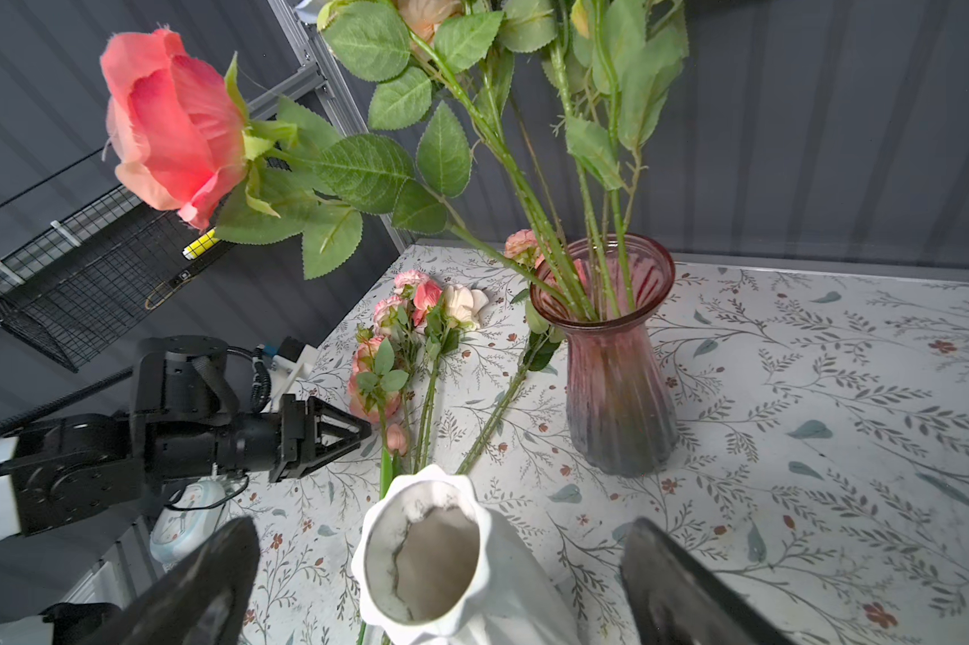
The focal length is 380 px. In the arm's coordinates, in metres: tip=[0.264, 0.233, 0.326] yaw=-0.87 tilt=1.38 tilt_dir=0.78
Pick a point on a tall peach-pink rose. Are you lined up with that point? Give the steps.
Tall peach-pink rose: pixel (176, 123)
Spot straight below the gripper: below the picture
Gap right in the picture ≈ -0.081 m
Gap up in the picture ≈ 0.135 m
Picture right, in the arm's axes = (cos(yaw), sin(yaw)) = (cos(-0.87), sin(-0.87)) = (0.645, -0.764)
Picture up, in the arm's axes = (-sin(yaw), cos(yaw)) = (0.764, 0.645)
Move = gap right * picture right + gap up * picture up = -0.081 * (0.645, -0.764) + 0.135 * (0.764, 0.645) = (0.051, 0.149) m
New position = tip + move = (0.264, 0.233) + (0.051, 0.149) = (0.315, 0.382) m
Distance to move = sqrt(0.051^2 + 0.149^2) = 0.157 m
Lined up (within 0.02 m)? 0.157 >= 0.02, so no
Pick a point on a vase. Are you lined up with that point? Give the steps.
Vase: pixel (462, 546)
Spot straight below the gripper: below the picture
Gap right in the picture ≈ -0.035 m
Gap up in the picture ≈ 0.050 m
Picture right, in the arm's axes = (cos(yaw), sin(yaw)) = (cos(-0.87), sin(-0.87)) = (0.645, -0.764)
Picture up, in the arm's axes = (-sin(yaw), cos(yaw)) = (0.764, 0.645)
Move = gap right * picture right + gap up * picture up = -0.035 * (0.645, -0.764) + 0.050 * (0.764, 0.645) = (0.016, 0.059) m
New position = tip + move = (0.264, 0.233) + (0.016, 0.059) = (0.280, 0.292) m
Distance to move = sqrt(0.016^2 + 0.059^2) = 0.061 m
Lined up (within 0.02 m)? 0.061 >= 0.02, so no
